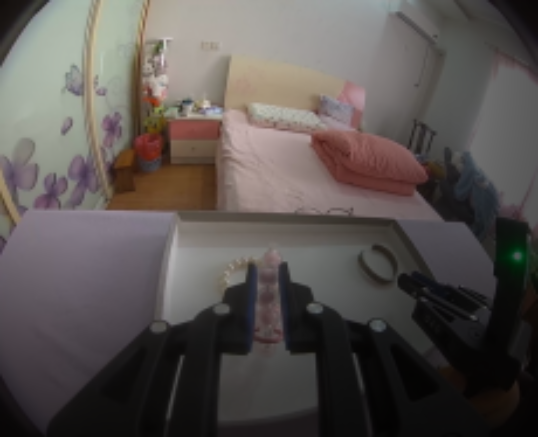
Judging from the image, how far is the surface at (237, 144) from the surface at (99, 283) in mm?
1162 millimeters

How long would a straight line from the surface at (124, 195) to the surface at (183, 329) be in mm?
1649 millimeters

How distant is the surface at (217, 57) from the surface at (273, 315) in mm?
2058 millimeters

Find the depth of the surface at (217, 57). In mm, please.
1401 millimeters

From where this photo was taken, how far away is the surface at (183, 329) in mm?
65 millimeters

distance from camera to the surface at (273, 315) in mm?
104 millimeters

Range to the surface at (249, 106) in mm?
1629 millimeters

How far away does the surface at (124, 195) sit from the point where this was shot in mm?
1295 millimeters

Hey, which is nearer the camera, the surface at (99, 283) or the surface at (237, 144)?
the surface at (99, 283)

